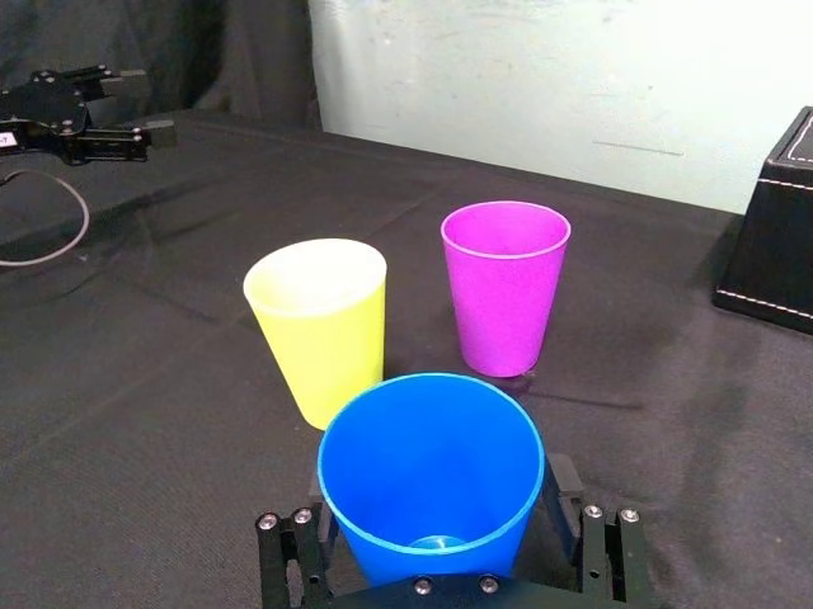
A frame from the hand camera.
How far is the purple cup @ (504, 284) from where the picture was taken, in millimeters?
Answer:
234 millimeters
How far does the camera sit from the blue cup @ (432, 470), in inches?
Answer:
7.2 inches
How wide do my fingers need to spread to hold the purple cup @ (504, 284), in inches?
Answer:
2.1 inches
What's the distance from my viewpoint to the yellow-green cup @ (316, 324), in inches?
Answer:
7.9 inches
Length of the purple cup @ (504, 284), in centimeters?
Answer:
9.6 centimeters
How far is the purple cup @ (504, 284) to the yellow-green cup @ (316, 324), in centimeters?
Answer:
8.9 centimeters
